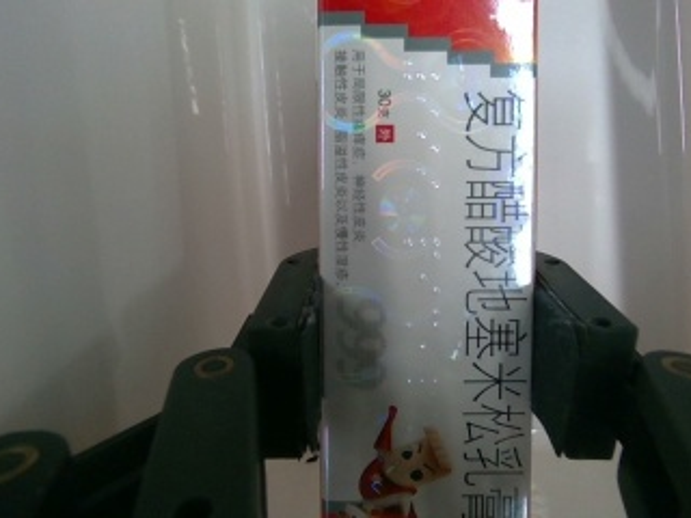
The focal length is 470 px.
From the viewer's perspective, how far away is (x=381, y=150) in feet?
0.273

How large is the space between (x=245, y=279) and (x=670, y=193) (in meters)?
0.160

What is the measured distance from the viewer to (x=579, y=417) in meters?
0.071

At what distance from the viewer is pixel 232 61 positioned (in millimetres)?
172

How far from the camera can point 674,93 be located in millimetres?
161

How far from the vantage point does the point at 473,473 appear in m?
0.082

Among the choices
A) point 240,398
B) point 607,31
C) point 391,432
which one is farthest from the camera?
point 607,31

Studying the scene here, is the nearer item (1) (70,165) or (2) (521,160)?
(2) (521,160)

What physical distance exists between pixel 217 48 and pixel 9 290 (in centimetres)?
11.9

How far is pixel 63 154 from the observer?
0.180 meters

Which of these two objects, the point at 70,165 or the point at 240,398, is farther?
the point at 70,165

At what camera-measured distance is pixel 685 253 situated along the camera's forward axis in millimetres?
164

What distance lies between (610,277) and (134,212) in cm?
17.8

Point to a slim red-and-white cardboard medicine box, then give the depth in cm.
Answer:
(426, 216), 8.3 cm

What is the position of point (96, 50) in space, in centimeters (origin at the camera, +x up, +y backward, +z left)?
(7.6, -17.6, 9.0)

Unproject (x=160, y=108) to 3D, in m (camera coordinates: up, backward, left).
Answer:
(0.055, -0.176, 0.067)

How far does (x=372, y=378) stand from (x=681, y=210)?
5.83 inches

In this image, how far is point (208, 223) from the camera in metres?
0.177
